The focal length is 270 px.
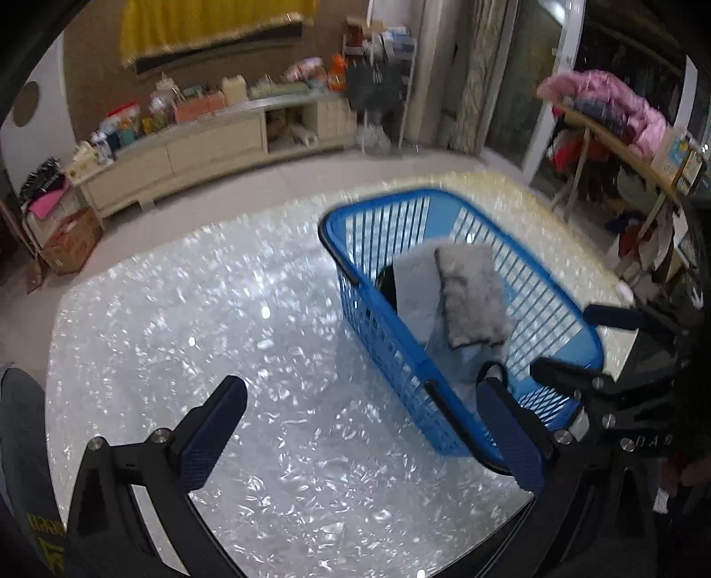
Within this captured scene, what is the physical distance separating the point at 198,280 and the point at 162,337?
0.338 ft

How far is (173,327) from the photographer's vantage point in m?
0.300

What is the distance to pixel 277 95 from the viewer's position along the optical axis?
1.159 metres

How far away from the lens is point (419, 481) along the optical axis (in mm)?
221

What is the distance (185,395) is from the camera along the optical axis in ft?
0.818

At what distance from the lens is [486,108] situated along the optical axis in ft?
5.128

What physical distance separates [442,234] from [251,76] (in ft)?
5.616

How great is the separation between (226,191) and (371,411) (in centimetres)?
140.2

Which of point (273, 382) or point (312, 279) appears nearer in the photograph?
point (273, 382)

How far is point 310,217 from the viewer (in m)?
0.452

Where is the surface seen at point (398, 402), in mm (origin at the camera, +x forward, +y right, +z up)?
(272, 42, -111)

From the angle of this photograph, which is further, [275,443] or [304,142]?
[304,142]

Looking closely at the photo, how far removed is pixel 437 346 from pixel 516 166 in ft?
6.992

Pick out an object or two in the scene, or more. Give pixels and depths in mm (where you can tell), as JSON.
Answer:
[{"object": "basket", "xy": [382, 338]}, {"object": "shiny white mother-of-pearl table", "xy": [200, 320], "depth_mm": 311}]

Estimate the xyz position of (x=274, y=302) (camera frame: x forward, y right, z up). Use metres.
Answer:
(0.339, -0.109, -0.005)

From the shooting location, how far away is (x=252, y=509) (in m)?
0.188

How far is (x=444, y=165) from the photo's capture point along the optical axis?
166.2 centimetres

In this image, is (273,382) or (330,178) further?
(330,178)
